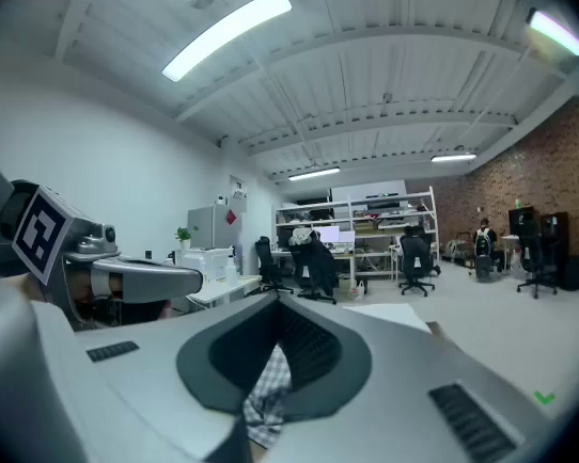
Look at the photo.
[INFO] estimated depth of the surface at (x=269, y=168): 3.923 metres
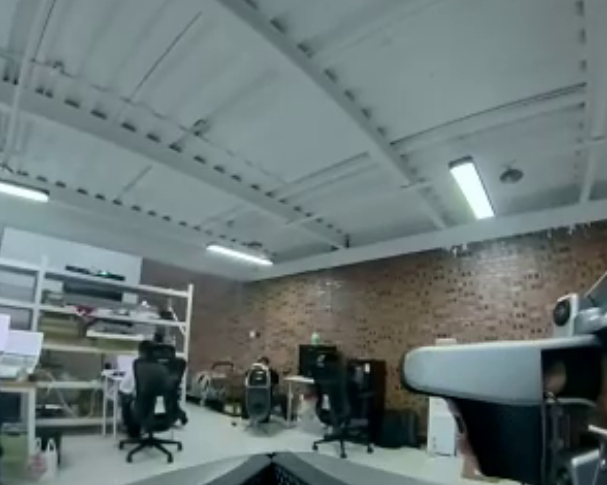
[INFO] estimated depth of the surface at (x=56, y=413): 2.455 metres
